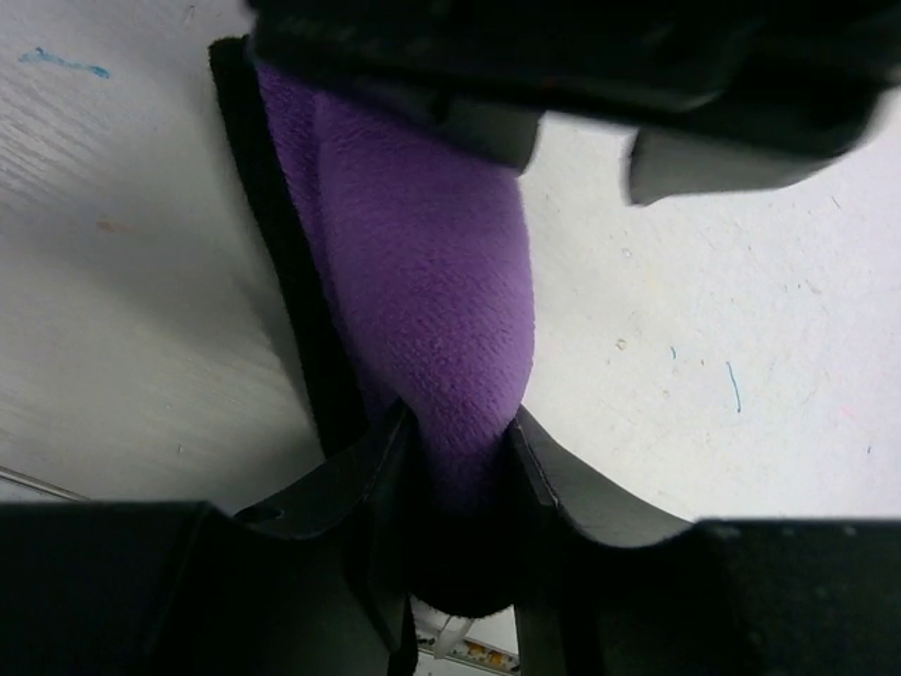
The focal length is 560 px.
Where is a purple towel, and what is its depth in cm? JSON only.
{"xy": [414, 224], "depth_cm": 12.3}
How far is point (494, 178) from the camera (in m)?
0.128
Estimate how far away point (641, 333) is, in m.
0.217
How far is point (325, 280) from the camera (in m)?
0.142
